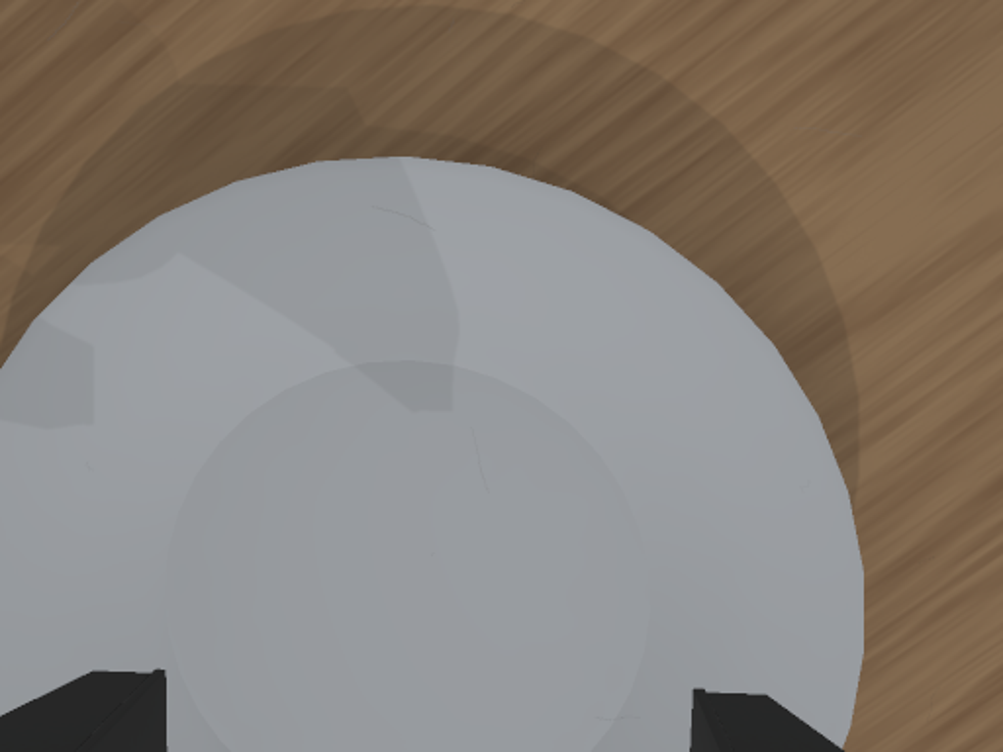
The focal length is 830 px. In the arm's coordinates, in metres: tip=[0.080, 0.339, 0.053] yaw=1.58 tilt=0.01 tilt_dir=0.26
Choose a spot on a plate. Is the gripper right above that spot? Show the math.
Plate: at (418, 476)
Spot straight below the gripper: (470, 520)
Offset right in the picture ~ -0.013 m
Offset up in the picture ~ 0.010 m
Picture right, in the arm's axes = (cos(yaw), sin(yaw)) = (cos(1.58), sin(1.58)) = (-0.009, 1.000)
Picture up, in the arm's axes = (-sin(yaw), cos(yaw)) = (-1.000, -0.009)
Move = offset right * picture right + offset up * picture up = -0.013 * (-0.009, 1.000) + 0.010 * (-1.000, -0.009) = (-0.010, -0.013) m
New position = tip + move = (0.080, 0.339) + (-0.010, -0.013) = (0.070, 0.326) m
Distance to move = sqrt((-0.010)**2 + (-0.013)**2) = 0.016 m
Lined up (within 0.02 m)? 0.016 < 0.02, so yes
